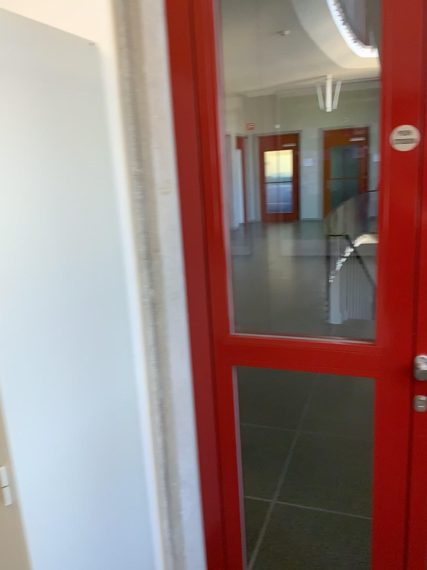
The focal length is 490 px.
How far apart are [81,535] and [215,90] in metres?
1.19

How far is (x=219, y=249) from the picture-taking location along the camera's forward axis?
142 centimetres

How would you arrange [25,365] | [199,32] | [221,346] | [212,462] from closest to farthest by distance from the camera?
[25,365] < [199,32] < [221,346] < [212,462]

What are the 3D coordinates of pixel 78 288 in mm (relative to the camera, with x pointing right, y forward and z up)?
(-327, 1198, -9)

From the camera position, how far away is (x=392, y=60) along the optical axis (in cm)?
115

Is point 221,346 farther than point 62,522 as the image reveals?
Yes

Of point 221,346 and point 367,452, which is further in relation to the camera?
point 367,452

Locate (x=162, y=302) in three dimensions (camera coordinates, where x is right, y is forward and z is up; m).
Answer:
(-0.15, 1.43, -0.05)

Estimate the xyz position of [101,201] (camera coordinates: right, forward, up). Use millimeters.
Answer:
(-289, 1274, 217)

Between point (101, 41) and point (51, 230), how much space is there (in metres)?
0.58

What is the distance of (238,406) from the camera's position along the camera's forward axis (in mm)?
1594

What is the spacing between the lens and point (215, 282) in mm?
1445

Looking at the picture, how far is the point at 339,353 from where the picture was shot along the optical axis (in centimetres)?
136

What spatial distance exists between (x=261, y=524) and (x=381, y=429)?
1.10 meters

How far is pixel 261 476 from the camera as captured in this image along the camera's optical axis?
2571 mm

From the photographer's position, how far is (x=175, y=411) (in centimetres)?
150

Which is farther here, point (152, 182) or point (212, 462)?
point (212, 462)

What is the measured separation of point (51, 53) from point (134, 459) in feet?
3.63

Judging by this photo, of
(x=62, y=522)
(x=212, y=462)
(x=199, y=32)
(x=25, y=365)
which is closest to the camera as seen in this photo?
(x=25, y=365)

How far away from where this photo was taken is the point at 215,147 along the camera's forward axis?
1.32 m

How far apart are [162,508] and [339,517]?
1.05 metres

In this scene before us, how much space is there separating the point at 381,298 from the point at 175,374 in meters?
0.63

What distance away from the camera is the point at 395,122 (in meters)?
1.14
